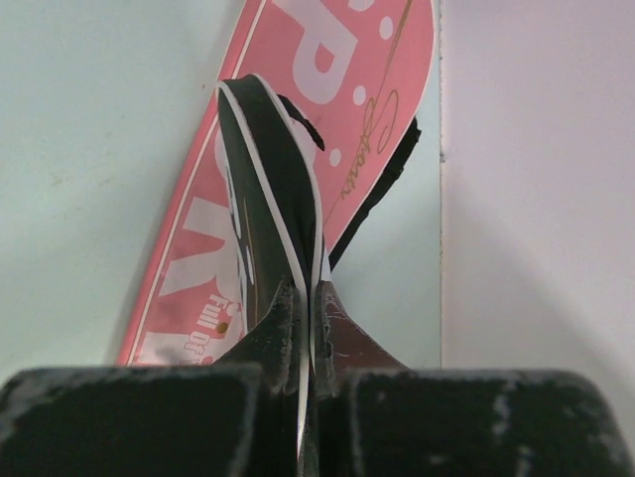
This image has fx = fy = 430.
Quick one: the spot at pixel (270, 130) nearer the lens than the spot at pixel (113, 111)? True or false?
Answer:
True
Not the pixel distance, the real one: how far is the spot at pixel (511, 324) from the spot at pixel (532, 145)? Use a full sentence.
Answer:
Going straight from the spot at pixel (511, 324) to the spot at pixel (532, 145) covers 0.308 m.
i need the depth for the spot at pixel (290, 216)
Use a full sentence.
Answer:
The image puts the spot at pixel (290, 216) at a depth of 0.148 m.
